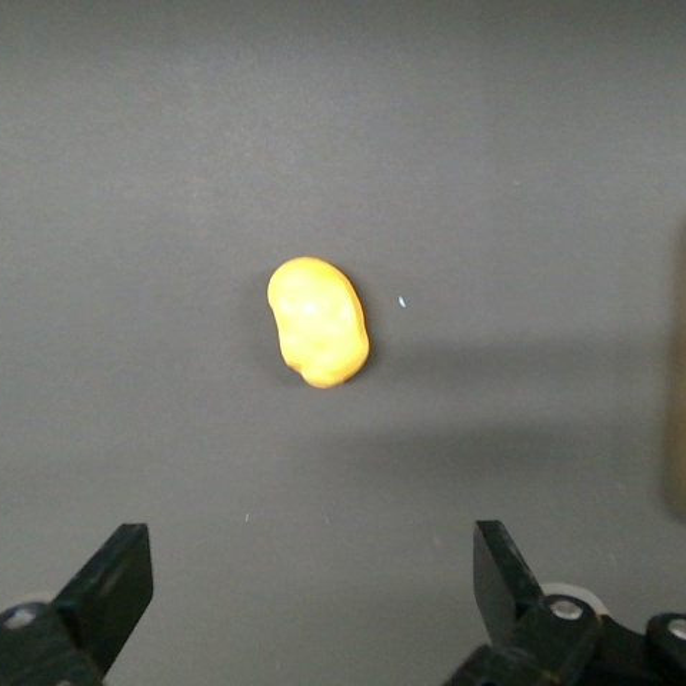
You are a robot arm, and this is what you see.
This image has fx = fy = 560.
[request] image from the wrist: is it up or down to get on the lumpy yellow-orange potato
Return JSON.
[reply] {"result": "up"}
